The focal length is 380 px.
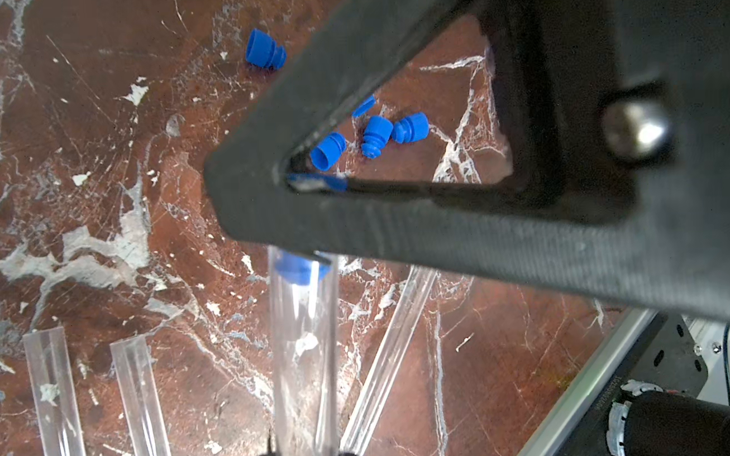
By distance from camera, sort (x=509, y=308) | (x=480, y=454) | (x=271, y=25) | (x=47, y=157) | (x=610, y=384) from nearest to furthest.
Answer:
1. (x=47, y=157)
2. (x=271, y=25)
3. (x=480, y=454)
4. (x=509, y=308)
5. (x=610, y=384)

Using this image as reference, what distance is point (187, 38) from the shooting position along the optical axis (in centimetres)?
20.1

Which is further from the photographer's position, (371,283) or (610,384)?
(610,384)

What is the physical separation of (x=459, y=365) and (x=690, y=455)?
0.147 metres

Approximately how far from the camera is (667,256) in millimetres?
50

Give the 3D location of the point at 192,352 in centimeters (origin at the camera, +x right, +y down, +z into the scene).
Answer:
(-8.9, 6.0, 17.9)

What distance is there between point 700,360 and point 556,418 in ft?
0.528

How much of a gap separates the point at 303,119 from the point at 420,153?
210mm

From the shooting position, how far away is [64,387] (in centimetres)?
14.9

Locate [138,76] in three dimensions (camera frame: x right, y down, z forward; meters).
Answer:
(-0.118, -0.073, 0.186)

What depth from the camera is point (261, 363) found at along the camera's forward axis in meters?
0.195

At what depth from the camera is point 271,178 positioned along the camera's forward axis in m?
0.064

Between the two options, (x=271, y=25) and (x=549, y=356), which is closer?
(x=271, y=25)

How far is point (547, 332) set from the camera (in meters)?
0.296

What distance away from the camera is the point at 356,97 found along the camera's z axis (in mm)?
63

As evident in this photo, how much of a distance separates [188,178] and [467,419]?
22.4 cm

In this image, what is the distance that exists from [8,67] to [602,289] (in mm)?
237

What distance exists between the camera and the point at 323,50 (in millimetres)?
58

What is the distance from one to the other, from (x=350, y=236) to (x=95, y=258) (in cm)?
16.4

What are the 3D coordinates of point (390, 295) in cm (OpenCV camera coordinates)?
(1.4, 4.0, 23.8)

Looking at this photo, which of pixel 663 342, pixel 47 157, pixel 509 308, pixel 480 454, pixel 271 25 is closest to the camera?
pixel 47 157

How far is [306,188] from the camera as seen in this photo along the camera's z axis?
6.6 cm

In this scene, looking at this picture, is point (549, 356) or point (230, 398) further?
point (549, 356)
